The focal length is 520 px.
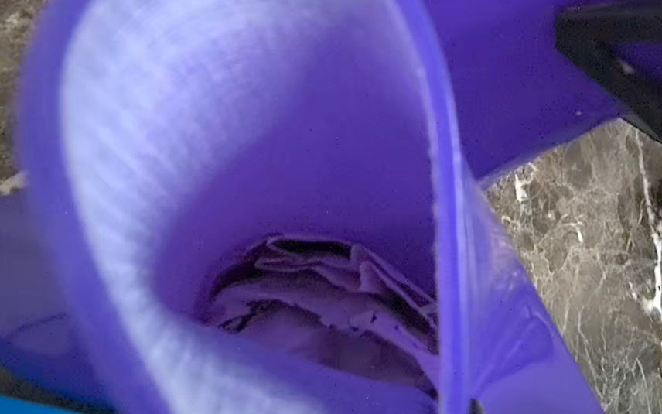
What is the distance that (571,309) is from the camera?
1.150 ft

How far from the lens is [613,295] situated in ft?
1.18

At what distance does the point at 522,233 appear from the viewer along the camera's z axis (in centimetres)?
36.2

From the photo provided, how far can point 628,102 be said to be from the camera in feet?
0.48

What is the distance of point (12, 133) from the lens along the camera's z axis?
0.32 meters

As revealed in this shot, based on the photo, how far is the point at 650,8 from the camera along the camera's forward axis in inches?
4.86

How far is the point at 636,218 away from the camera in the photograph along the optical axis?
38.7 cm

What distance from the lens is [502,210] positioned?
0.36 meters
